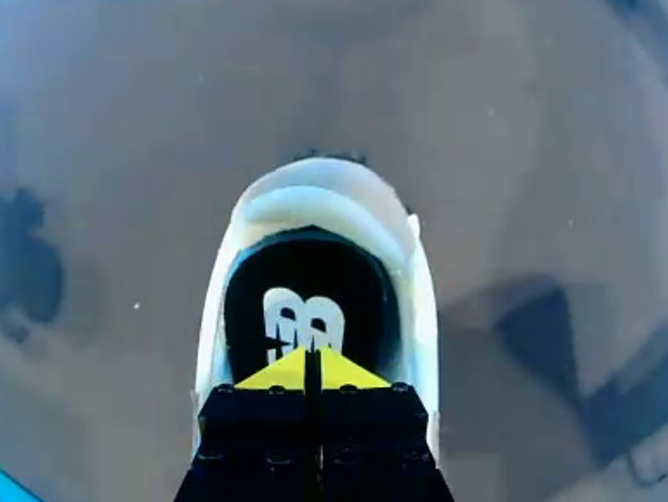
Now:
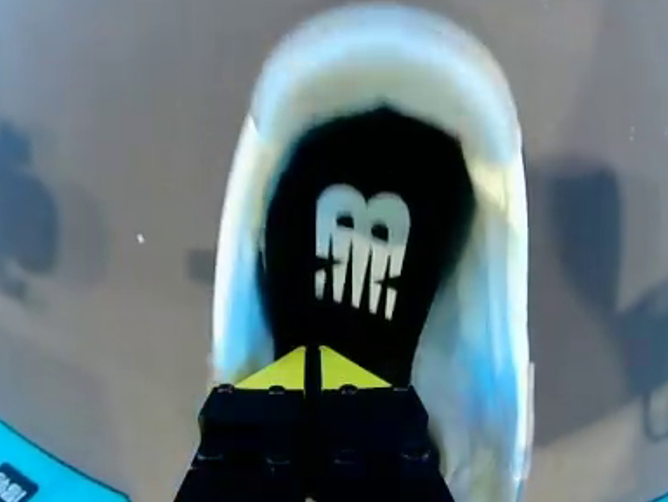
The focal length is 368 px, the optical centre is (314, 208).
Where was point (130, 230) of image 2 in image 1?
[128, 297]
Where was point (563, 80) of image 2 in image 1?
[510, 185]
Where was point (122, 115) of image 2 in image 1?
[129, 201]
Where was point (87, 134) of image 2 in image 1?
[97, 212]
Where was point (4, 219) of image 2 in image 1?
[12, 271]
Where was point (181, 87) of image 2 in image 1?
[181, 184]
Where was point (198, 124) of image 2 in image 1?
[193, 217]
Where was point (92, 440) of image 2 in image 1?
[72, 481]
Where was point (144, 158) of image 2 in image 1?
[146, 241]
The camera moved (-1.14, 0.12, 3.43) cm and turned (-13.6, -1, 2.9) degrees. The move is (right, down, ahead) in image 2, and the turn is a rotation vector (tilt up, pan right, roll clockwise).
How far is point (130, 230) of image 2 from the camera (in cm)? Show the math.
Same point in image 1: (128, 297)
Lens distortion: too large to triangulate
Depth by eye ≈ 18.9 cm
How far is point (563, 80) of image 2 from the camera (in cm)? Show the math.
Same point in image 1: (510, 185)
Lens distortion: too large to triangulate
Depth by eye ≈ 15.2 cm
